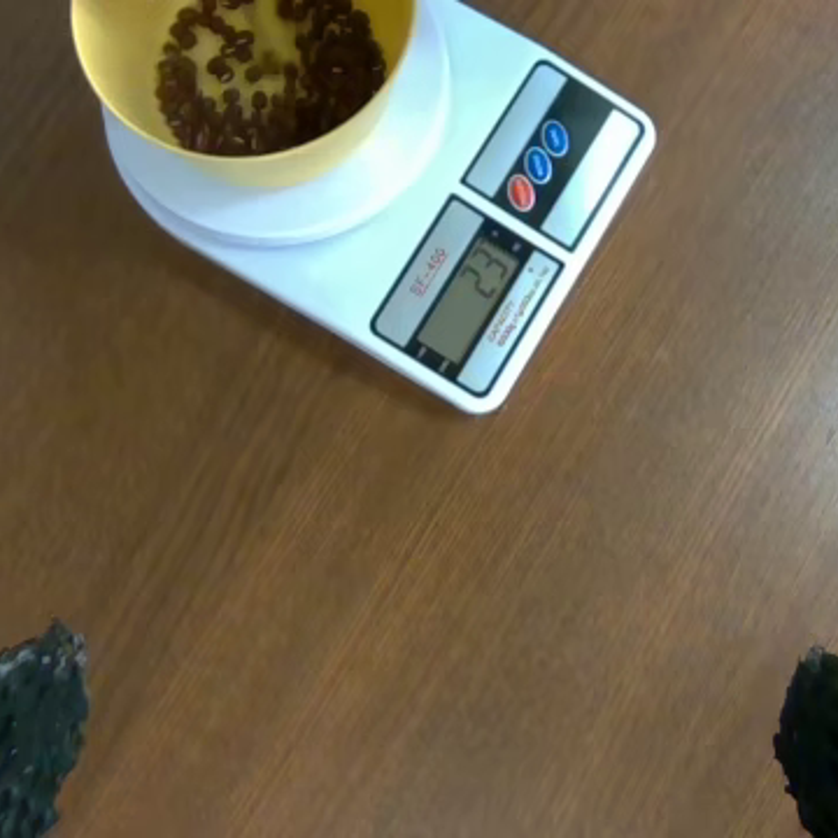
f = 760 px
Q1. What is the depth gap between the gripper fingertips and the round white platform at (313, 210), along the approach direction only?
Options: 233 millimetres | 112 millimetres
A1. 233 millimetres

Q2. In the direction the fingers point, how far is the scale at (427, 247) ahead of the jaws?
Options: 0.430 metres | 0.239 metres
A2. 0.239 metres

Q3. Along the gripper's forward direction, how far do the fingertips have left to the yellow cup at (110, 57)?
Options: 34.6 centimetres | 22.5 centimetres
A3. 22.5 centimetres

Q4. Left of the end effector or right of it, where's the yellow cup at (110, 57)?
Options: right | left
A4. left

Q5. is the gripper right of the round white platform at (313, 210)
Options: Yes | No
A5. Yes

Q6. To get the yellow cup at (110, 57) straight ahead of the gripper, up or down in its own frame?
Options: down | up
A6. up

